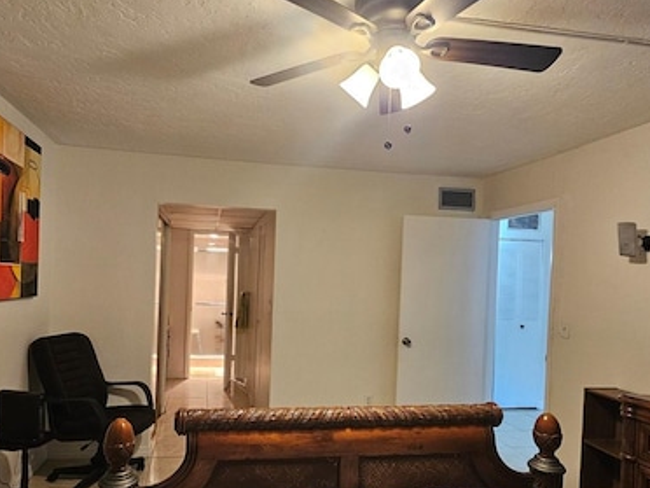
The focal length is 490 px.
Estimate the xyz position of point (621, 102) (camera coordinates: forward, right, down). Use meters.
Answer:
(2.70, 1.48, -0.70)

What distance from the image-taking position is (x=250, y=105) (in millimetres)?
2725

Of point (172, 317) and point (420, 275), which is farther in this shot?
point (172, 317)

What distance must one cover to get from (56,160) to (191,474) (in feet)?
9.35

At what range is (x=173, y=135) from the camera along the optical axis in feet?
10.9

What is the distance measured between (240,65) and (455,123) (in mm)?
1409

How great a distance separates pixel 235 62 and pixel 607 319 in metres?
2.65

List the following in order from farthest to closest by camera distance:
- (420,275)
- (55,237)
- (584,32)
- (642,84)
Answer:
(420,275) > (55,237) > (642,84) > (584,32)

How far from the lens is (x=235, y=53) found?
2.09 metres

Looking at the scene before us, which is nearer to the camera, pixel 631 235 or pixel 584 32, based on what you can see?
pixel 584 32

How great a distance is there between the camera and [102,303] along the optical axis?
3.64m

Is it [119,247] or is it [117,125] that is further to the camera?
[119,247]

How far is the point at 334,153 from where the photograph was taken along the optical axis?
376 cm

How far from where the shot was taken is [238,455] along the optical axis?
5.33ft

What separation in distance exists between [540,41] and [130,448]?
208 centimetres

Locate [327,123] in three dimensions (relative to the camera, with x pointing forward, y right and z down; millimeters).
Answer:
(3036, -1, -712)

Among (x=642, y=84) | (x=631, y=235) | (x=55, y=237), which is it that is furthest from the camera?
(x=55, y=237)

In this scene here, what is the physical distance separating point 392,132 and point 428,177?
51.9 inches

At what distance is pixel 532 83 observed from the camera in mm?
2435

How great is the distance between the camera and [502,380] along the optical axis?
5358 millimetres

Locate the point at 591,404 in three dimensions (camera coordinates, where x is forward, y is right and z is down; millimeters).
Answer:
(2697, 1411, 872)

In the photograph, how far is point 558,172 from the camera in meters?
3.70

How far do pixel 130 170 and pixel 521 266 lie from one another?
4.06m
